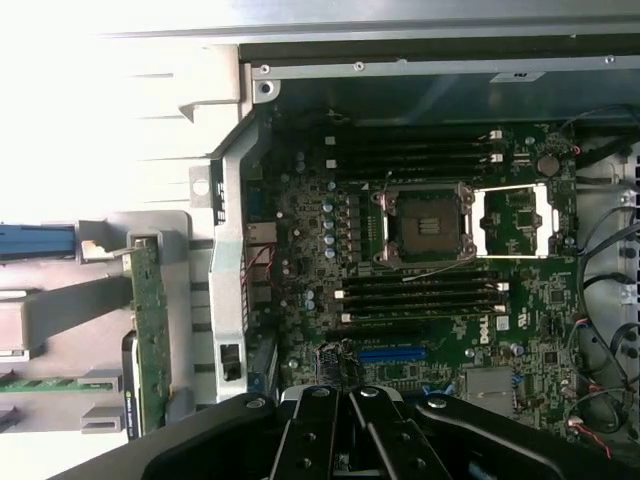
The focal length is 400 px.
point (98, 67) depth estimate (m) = 0.367
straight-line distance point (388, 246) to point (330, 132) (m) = 0.114
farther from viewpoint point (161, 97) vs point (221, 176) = point (161, 97)
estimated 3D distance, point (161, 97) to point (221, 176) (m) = 0.200
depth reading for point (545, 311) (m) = 0.369
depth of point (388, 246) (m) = 0.358
